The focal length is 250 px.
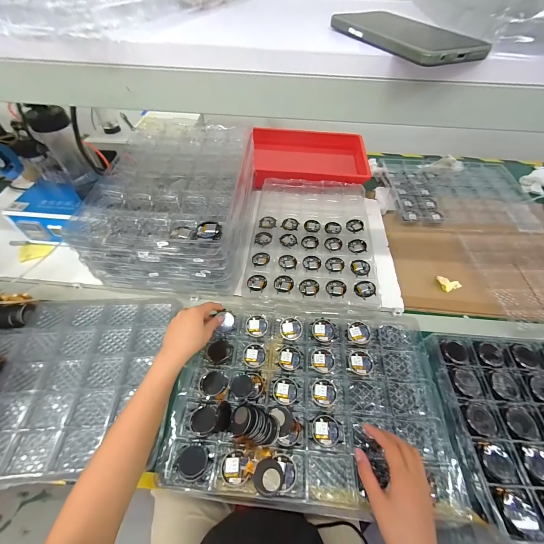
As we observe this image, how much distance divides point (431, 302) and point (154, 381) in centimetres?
64.9

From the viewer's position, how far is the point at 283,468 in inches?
15.06

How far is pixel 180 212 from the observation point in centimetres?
51.4

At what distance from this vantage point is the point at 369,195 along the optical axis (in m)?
0.830

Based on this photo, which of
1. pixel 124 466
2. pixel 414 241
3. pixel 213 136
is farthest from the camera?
pixel 414 241

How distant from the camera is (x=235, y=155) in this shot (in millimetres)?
620

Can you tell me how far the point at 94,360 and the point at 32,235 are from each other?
397mm

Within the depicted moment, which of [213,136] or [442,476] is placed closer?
[442,476]

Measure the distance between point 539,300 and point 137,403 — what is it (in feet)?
2.839

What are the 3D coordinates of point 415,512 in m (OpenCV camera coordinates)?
(0.163, 0.275, 0.289)

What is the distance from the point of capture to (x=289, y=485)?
14.54 inches

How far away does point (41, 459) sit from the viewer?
1.301ft

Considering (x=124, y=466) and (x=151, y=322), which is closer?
(x=124, y=466)

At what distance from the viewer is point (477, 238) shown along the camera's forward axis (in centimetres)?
70.0

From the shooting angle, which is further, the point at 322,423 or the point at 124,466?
the point at 322,423

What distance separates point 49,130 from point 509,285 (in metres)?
1.066

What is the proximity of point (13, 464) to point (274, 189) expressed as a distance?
2.597 ft

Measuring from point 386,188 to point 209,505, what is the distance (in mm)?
954

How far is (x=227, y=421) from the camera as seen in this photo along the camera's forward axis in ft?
1.404

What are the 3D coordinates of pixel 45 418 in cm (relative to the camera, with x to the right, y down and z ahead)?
(-38.5, 24.9, 43.2)

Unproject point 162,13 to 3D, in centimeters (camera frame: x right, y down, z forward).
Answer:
(-13.1, -31.1, 30.4)

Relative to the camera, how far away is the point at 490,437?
1.365ft

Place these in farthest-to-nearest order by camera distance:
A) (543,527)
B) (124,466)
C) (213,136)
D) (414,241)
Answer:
(414,241) → (213,136) → (543,527) → (124,466)
